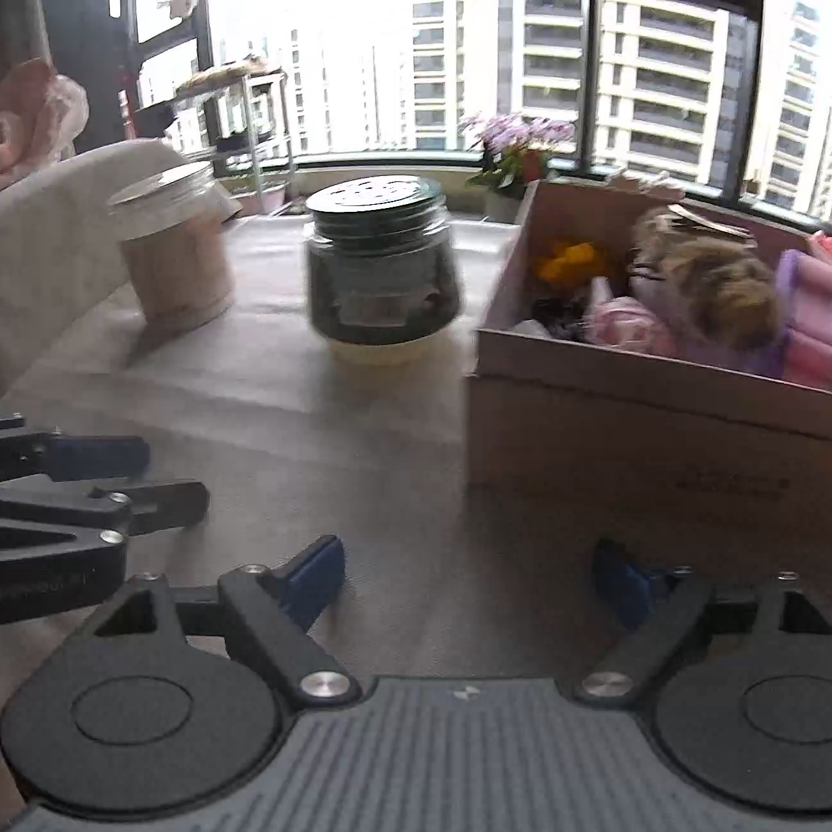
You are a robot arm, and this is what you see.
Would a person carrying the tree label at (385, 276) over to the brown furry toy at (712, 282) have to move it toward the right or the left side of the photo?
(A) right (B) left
(A)
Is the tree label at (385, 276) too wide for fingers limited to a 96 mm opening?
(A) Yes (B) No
(B)
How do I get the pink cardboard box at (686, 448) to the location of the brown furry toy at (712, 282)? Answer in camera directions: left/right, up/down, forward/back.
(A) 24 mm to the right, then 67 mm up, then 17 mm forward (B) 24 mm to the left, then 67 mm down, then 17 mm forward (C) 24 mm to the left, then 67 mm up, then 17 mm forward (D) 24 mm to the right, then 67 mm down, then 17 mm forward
(A)
